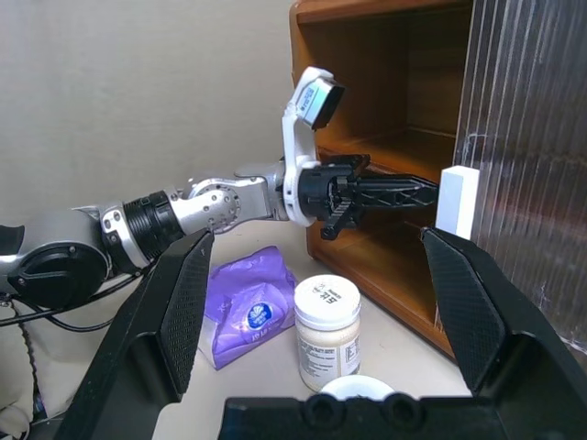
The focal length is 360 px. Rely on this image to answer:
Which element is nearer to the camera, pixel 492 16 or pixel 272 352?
pixel 492 16

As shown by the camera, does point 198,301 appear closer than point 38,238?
Yes

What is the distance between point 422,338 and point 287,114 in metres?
0.248

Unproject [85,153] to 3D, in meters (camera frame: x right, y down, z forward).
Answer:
(-0.473, -0.152, 0.832)

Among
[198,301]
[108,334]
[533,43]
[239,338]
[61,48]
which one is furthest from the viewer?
[61,48]

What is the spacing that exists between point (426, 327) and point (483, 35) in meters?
0.242

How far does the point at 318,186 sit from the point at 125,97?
2.325 feet

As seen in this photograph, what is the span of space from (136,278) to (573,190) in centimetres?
33.3

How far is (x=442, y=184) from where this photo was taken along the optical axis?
0.242 meters

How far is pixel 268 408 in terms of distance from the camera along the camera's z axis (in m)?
0.062

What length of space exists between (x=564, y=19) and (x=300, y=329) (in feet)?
0.821

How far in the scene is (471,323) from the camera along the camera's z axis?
0.260 ft

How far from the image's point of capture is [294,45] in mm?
351

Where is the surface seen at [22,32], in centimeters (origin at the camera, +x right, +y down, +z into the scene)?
(-52.8, -37.0, 70.6)

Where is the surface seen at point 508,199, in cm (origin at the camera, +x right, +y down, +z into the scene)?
(14.4, -1.3, 23.3)

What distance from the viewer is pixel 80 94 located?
0.786m

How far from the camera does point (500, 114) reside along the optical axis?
8.63 inches

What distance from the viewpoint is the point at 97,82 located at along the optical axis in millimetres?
794

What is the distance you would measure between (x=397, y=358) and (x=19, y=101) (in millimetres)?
861

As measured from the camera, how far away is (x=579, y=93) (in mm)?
191

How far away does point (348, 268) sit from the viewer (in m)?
0.418

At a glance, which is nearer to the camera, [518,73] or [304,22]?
[518,73]

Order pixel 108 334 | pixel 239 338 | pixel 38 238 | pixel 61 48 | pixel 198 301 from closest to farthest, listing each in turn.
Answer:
pixel 108 334, pixel 198 301, pixel 38 238, pixel 239 338, pixel 61 48
